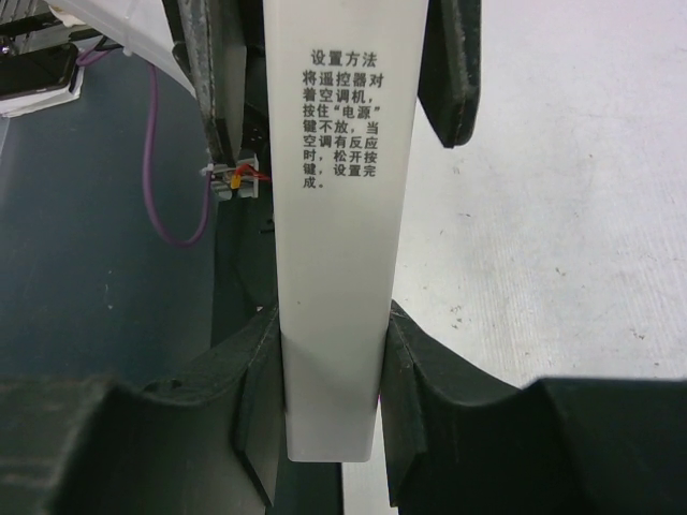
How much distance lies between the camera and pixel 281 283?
0.104 meters

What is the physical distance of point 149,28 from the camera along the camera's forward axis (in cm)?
33.1

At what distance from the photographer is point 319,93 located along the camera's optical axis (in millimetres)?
81

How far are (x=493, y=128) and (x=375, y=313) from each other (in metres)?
0.406

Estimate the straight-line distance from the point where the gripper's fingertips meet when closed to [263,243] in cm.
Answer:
33.0

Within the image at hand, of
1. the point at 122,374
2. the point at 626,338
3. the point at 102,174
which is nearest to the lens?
the point at 626,338

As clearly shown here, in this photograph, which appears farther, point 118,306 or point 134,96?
point 134,96

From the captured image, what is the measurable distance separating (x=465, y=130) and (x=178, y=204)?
484 millimetres

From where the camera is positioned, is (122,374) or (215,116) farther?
(122,374)

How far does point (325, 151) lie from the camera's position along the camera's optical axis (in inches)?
3.41

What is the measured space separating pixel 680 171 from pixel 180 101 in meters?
0.583

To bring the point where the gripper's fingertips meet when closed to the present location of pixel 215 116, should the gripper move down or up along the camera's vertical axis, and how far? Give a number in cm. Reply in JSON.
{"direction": "up", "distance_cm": 4.5}

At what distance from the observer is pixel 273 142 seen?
0.283 feet

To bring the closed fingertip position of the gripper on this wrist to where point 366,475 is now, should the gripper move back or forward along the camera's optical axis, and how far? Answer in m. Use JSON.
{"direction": "forward", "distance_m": 0.220}

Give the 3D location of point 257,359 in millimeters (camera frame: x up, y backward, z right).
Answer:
(-22, -90, -18)

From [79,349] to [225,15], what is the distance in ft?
1.670

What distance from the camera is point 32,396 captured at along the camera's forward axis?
3.3 centimetres

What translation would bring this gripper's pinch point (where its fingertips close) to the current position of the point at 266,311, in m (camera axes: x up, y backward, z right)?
(0.002, 0.022, -0.019)

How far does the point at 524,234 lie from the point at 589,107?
15.8cm

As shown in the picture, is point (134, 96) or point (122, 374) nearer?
point (122, 374)

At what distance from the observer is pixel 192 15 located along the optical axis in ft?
0.262

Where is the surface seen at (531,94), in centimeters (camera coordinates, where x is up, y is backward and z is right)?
(17.5, -45.5, 20.7)

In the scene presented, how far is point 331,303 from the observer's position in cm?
10.7

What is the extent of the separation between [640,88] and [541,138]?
4.36 inches

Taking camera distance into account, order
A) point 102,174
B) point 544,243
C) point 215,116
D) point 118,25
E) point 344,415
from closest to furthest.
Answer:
point 215,116, point 344,415, point 118,25, point 544,243, point 102,174

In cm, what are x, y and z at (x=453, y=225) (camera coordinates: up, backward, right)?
(3.1, -42.7, 11.3)

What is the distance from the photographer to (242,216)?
0.485 meters
